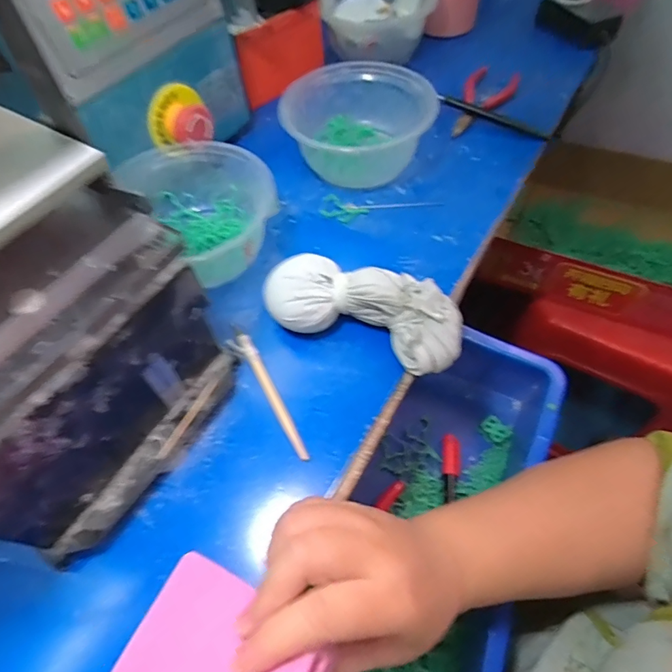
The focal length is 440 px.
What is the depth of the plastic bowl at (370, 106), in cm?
41.2
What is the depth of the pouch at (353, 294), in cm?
31.3
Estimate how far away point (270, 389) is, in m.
0.302
